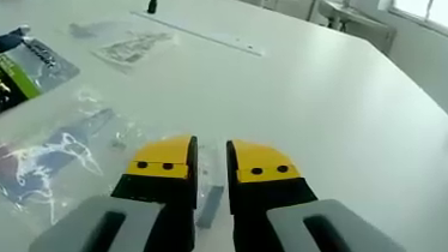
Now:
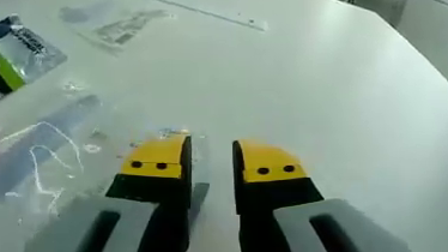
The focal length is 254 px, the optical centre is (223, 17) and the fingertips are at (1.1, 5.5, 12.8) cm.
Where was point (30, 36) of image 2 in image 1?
[42, 48]
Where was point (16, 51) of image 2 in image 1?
[29, 61]
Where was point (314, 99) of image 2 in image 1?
[310, 118]
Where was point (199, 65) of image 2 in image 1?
[205, 85]
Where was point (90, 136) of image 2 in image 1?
[107, 147]
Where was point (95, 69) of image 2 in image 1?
[107, 84]
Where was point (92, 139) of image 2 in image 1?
[110, 150]
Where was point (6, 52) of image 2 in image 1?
[20, 61]
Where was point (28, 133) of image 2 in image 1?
[45, 141]
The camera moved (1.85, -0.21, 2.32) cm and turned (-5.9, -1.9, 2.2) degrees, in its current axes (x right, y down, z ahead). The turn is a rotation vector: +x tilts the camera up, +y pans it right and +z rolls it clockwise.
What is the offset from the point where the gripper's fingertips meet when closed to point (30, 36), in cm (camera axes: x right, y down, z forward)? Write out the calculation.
Match in image 1: (42, 48)
Lens distortion: too large to triangulate
Estimated depth ≈ 23.6 cm
Right of the camera ≈ -22.8 cm
Down from the camera ≈ 2.3 cm
Offset = (right, down, depth) - fingertips = (-22.8, 2.3, 23.6) - (1.1, 5.5, 12.8) = (-23.9, -3.2, 10.8) cm
If I closed now, would that point be between the fingertips? no
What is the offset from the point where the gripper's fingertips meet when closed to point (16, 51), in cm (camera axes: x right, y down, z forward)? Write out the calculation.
Match in image 1: (29, 61)
Lens distortion: too large to triangulate
Estimated depth ≈ 20.2 cm
Right of the camera ≈ -22.1 cm
Down from the camera ≈ 3.6 cm
Offset = (right, down, depth) - fingertips = (-22.1, 3.6, 20.2) - (1.1, 5.5, 12.8) = (-23.2, -1.9, 7.4) cm
If I closed now, would that point be between the fingertips? no
